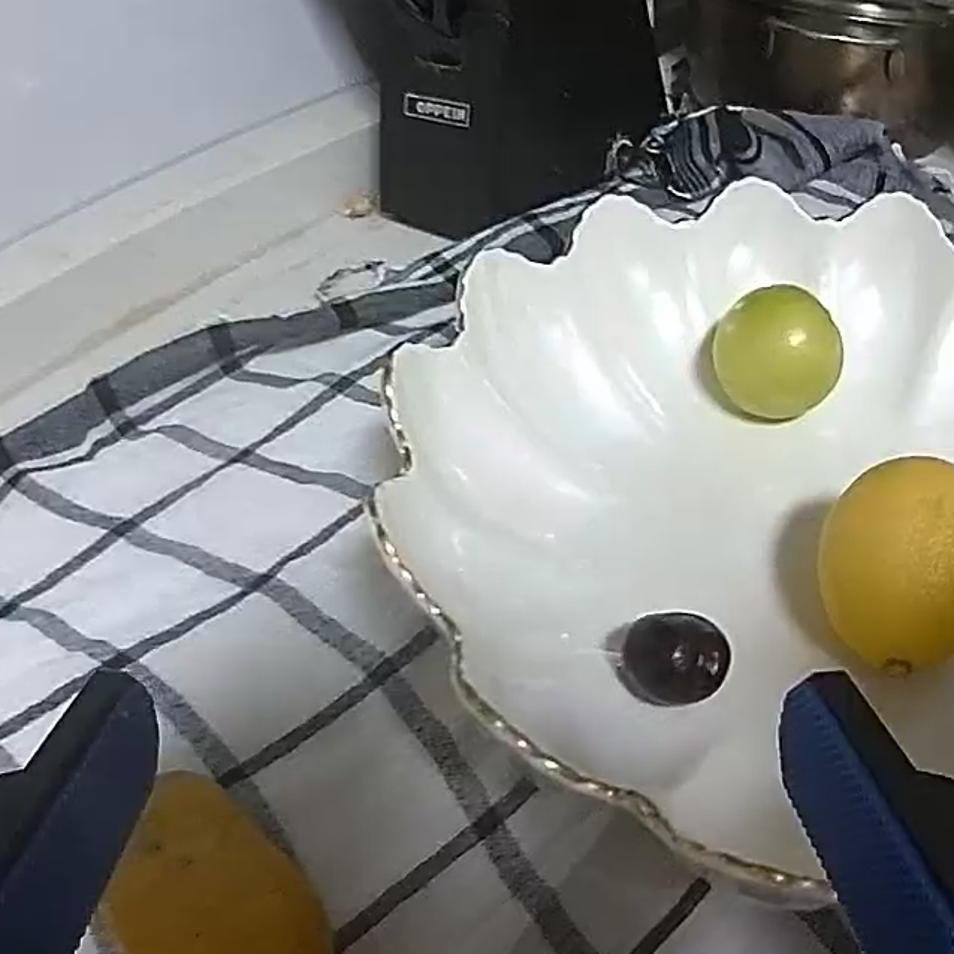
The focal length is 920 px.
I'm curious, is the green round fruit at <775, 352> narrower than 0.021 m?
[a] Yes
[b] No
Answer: [b]
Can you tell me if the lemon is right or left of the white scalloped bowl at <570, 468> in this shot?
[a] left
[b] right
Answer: [b]
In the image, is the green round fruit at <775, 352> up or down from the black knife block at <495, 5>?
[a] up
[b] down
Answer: [b]
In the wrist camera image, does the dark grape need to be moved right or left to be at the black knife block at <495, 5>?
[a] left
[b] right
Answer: [a]
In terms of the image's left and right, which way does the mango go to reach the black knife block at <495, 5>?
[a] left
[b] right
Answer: [b]
